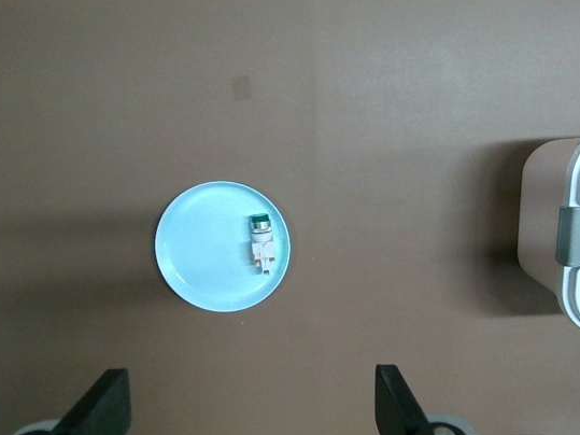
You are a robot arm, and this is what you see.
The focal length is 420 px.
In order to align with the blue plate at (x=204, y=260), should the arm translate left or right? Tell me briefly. left
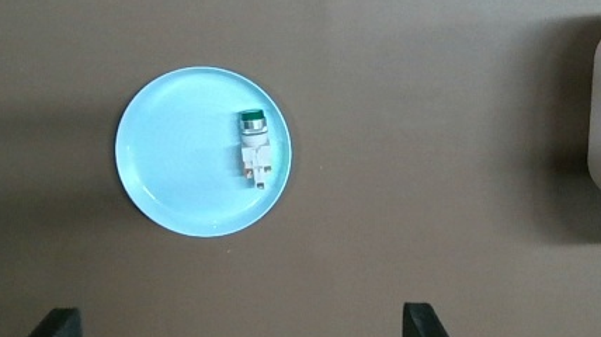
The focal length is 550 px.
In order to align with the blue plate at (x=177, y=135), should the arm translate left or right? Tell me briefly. left
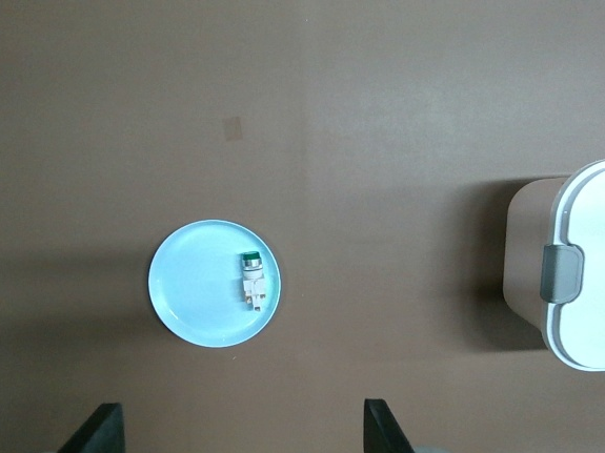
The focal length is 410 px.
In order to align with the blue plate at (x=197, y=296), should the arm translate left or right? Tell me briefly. left
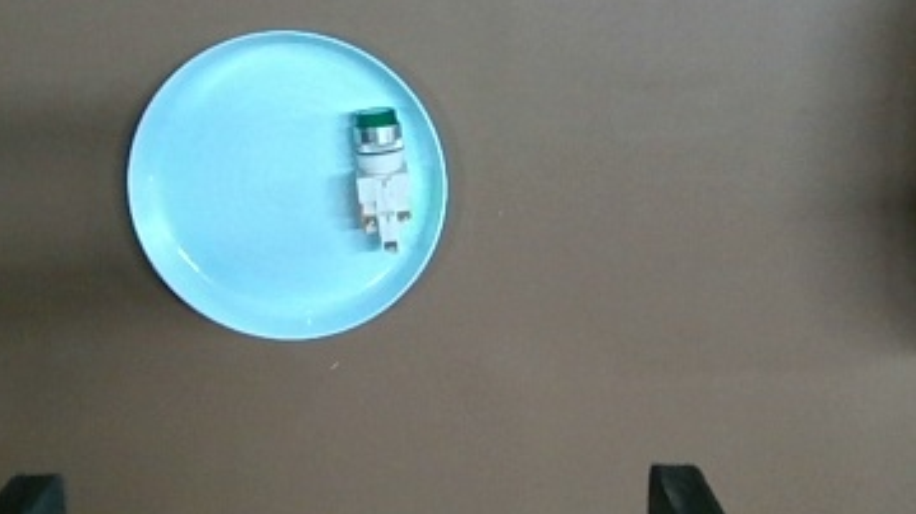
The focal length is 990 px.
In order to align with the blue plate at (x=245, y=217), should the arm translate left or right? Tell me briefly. left
